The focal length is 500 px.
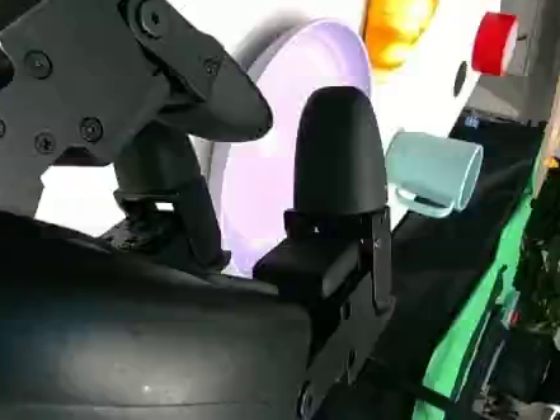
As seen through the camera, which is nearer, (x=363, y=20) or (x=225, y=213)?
(x=225, y=213)

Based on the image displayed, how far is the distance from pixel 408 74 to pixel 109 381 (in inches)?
21.19

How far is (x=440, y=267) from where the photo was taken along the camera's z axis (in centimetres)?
99.1

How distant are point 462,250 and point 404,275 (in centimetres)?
14.0

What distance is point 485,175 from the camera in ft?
3.63

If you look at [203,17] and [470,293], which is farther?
[470,293]

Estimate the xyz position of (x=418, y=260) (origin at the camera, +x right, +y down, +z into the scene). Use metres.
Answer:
(0.286, 0.105, 1.011)

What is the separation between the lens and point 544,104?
2182 millimetres

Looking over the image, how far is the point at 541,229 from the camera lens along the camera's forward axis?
3.83 meters

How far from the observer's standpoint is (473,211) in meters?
1.07

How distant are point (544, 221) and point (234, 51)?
409.4 cm

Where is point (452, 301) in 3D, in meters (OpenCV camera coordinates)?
(0.331, 0.176, 0.935)

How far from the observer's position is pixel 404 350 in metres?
0.88

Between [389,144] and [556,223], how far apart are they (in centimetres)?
380.5

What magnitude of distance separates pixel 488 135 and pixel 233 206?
1014 mm

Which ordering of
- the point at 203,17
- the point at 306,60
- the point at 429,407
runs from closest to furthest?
1. the point at 203,17
2. the point at 306,60
3. the point at 429,407

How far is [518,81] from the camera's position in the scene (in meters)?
2.18

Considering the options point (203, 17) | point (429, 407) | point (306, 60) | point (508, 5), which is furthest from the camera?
point (508, 5)

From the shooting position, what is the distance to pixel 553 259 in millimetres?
3873

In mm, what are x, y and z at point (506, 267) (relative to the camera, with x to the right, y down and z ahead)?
(541, 138, 1155)

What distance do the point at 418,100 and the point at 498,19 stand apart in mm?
264

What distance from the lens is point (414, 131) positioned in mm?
625
